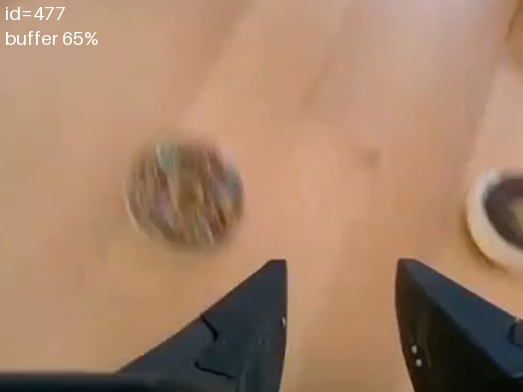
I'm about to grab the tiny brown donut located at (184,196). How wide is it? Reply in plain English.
Looks like 53 mm.
